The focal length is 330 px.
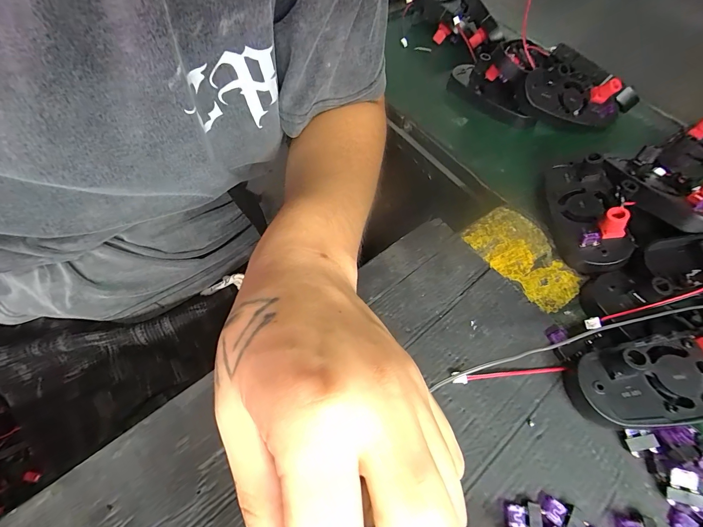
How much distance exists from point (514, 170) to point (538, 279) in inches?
5.09

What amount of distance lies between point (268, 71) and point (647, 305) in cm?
30.7

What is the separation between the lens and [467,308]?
24.2 cm

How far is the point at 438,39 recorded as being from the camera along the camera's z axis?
1.501ft

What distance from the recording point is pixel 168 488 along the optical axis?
177mm

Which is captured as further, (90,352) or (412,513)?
(90,352)

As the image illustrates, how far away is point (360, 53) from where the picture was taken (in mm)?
241

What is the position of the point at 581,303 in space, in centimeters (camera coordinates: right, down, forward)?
(17.6, 3.0, 24.9)

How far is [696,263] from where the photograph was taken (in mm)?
243

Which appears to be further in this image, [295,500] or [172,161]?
[172,161]

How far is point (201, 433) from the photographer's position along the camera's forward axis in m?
0.190

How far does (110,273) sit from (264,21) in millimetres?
243

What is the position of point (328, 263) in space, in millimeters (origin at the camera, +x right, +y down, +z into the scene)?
(-12, 0, 163)

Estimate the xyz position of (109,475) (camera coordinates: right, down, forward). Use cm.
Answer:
(-13.3, 11.6, 17.8)

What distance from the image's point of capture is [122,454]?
184mm

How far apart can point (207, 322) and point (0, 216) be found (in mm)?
157

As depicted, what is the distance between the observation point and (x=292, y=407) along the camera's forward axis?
0.317 ft

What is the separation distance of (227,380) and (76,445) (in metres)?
0.250

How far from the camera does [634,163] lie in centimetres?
31.0

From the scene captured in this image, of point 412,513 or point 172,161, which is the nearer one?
point 412,513

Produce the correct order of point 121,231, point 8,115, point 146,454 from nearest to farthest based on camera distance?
point 8,115, point 146,454, point 121,231

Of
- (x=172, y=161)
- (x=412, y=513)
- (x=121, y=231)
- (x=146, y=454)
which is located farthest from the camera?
(x=121, y=231)

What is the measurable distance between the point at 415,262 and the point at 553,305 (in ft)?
0.362
